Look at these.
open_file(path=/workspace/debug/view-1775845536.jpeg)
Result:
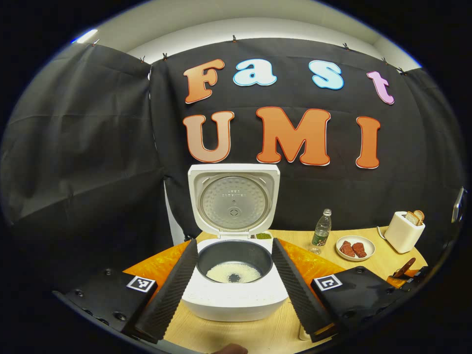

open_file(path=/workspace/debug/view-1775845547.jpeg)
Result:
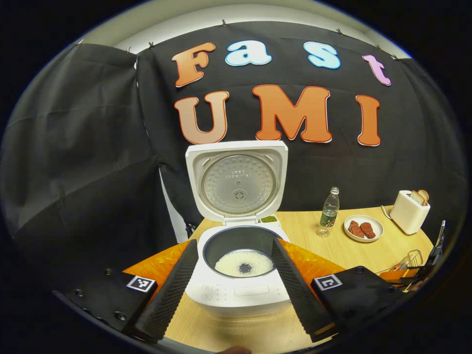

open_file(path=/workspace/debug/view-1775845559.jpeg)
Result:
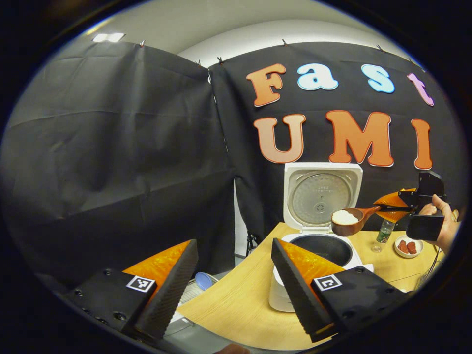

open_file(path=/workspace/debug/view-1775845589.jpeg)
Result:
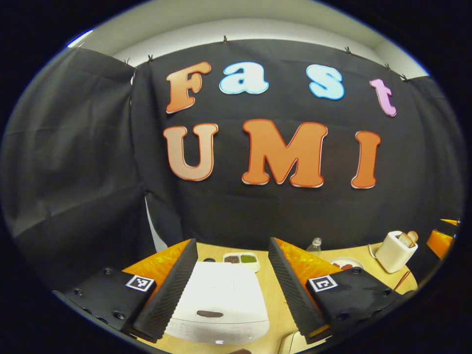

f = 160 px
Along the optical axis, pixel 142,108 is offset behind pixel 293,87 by nine inches.
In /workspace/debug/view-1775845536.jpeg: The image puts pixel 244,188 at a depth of sixteen inches.
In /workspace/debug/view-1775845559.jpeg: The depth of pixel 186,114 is thirty-two inches.
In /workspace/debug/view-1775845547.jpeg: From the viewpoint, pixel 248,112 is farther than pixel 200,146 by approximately thirteen inches.
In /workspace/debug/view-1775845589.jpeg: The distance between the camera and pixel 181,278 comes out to three inches.
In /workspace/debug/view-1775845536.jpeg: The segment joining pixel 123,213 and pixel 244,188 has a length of twenty-eight inches.
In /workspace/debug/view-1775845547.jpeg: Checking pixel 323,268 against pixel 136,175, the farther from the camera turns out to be pixel 136,175.
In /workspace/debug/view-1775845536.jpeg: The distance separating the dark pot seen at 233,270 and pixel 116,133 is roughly thirty-six inches.
